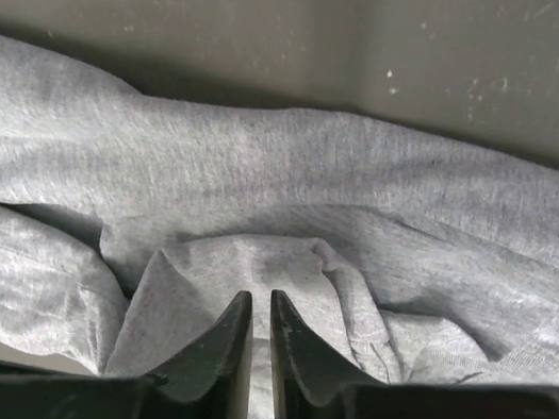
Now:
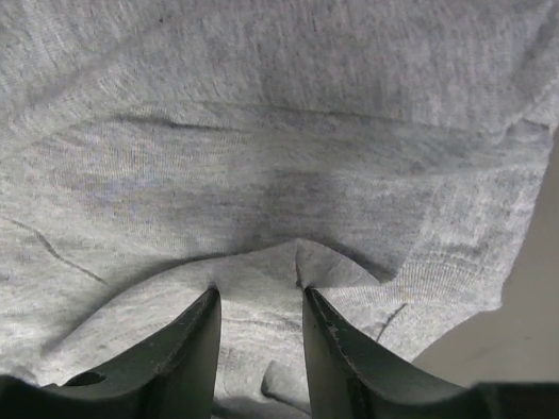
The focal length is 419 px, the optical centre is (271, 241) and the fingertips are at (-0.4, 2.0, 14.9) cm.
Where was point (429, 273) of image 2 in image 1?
[520, 358]
